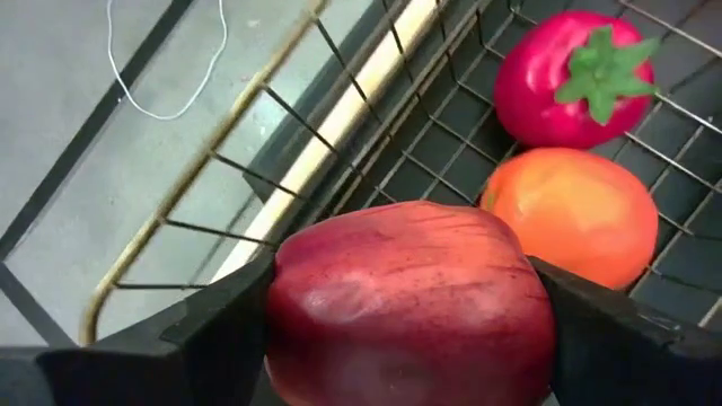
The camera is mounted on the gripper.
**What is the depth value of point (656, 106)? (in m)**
0.209

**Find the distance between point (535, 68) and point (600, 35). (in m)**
0.029

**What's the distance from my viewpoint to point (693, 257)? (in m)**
0.199

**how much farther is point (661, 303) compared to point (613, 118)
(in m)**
0.039

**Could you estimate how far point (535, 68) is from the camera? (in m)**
0.164

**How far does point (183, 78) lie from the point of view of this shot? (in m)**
1.263

